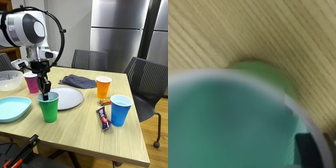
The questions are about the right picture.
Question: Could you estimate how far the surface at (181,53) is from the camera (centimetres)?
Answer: 26.0

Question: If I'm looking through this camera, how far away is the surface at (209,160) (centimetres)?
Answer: 21.3

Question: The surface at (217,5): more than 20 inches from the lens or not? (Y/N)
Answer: N

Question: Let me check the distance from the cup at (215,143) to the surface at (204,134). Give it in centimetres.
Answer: 1.0

